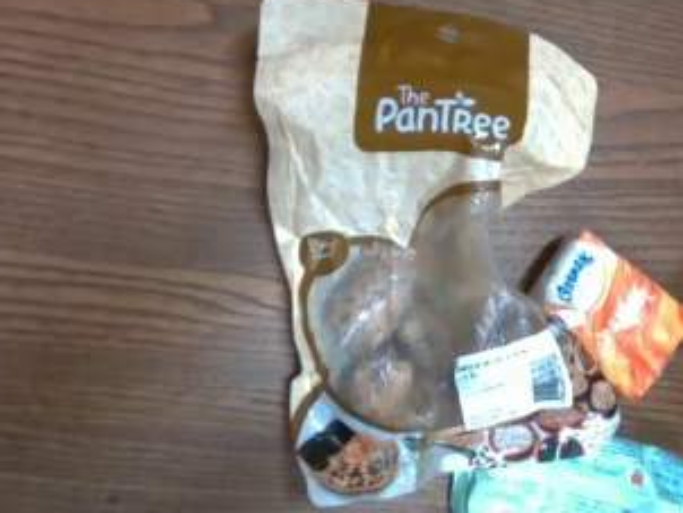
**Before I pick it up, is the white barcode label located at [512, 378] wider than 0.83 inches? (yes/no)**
yes

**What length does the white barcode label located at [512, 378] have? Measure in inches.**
1.8 inches

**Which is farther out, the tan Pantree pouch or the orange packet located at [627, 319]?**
the orange packet

